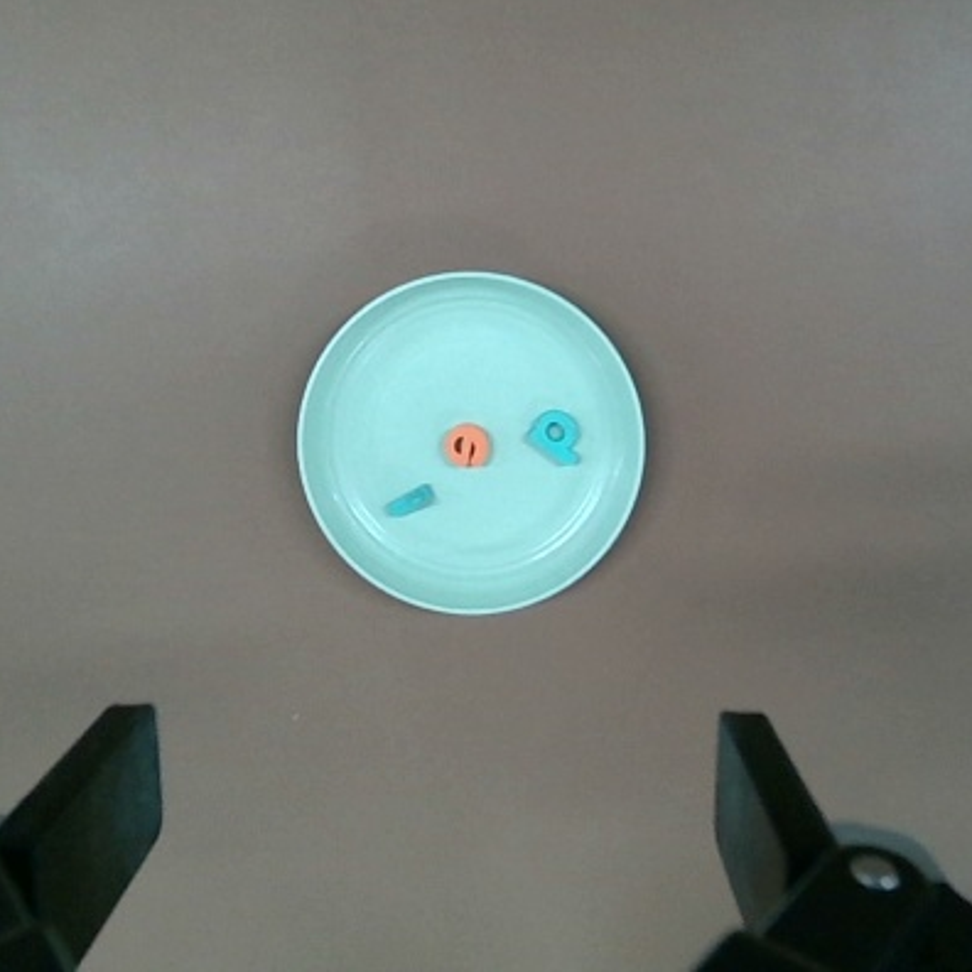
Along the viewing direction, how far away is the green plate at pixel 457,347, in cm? 55.7
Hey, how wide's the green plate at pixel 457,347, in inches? 7.8
